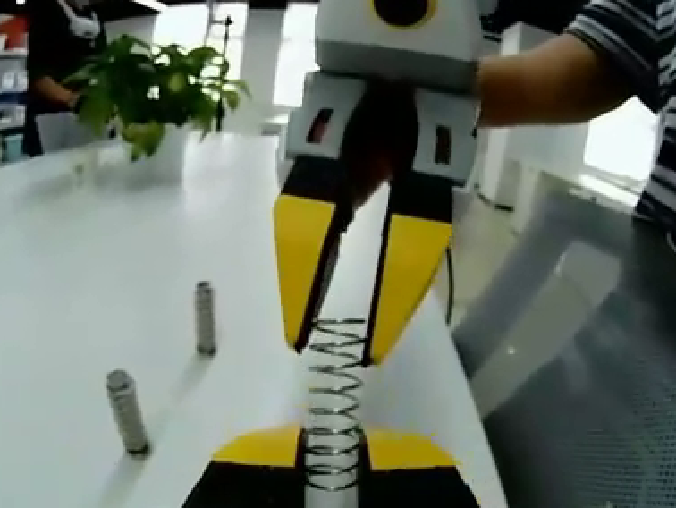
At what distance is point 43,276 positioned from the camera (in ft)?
1.069

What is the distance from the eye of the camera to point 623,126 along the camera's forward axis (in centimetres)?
290.2

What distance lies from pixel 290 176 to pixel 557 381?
0.833 ft

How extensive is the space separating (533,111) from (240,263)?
34.4cm

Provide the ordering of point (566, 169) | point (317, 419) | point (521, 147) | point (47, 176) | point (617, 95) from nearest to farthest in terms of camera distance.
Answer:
1. point (317, 419)
2. point (617, 95)
3. point (47, 176)
4. point (566, 169)
5. point (521, 147)

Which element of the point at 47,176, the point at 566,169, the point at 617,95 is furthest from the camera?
the point at 566,169

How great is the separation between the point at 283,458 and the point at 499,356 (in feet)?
0.913

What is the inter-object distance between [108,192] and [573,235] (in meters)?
0.755

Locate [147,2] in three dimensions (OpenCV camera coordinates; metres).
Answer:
(-2.568, -3.374, 3.810)

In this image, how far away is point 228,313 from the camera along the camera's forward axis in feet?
1.066

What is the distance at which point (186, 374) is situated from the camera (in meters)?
0.245

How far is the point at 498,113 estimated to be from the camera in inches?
11.23

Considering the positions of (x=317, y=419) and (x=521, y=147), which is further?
(x=521, y=147)

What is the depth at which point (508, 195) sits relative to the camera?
4.195 meters

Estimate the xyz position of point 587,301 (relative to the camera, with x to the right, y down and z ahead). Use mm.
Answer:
(195, 37, 249)

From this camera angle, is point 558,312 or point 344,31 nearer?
point 344,31

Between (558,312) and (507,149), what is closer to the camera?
(558,312)

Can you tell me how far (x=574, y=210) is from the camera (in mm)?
272

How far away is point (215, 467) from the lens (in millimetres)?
77

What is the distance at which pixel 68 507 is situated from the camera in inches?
4.91

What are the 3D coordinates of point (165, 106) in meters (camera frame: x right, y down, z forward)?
(-0.348, -0.296, 0.668)

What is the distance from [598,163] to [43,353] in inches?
170.22

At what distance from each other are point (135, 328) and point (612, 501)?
14.43 inches
